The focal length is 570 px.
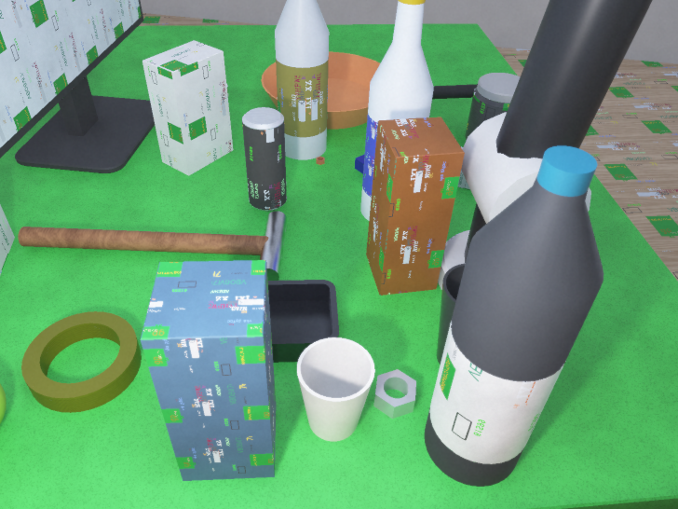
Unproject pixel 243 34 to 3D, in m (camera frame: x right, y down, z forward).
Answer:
(-0.212, -0.490, 1.268)

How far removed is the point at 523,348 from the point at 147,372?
1.259 feet

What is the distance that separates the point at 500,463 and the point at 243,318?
0.850ft

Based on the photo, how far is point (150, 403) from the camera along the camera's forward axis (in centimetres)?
56.0

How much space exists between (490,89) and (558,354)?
57.9 centimetres

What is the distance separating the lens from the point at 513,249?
1.170ft

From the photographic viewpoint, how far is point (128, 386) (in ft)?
1.880

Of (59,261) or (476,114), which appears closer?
(59,261)

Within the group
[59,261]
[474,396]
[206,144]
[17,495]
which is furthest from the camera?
[206,144]

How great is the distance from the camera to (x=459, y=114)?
102.3 centimetres

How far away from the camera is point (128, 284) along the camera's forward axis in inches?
26.74

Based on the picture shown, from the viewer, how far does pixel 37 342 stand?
0.580m

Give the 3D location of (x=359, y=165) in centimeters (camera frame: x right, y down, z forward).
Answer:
(3.0, -13.5, 86.9)

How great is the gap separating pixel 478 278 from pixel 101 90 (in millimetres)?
906

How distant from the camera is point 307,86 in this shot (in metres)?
0.814

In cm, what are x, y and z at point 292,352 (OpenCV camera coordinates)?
(-4.8, 10.2, 59.3)

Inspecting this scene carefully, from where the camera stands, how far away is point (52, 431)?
1.753 feet

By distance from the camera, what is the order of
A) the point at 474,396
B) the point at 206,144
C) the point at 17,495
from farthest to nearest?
the point at 206,144
the point at 17,495
the point at 474,396

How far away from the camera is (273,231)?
0.720 m

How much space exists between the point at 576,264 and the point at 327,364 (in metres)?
0.264

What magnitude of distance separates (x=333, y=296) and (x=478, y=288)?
274 millimetres

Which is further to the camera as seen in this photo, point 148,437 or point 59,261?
point 59,261
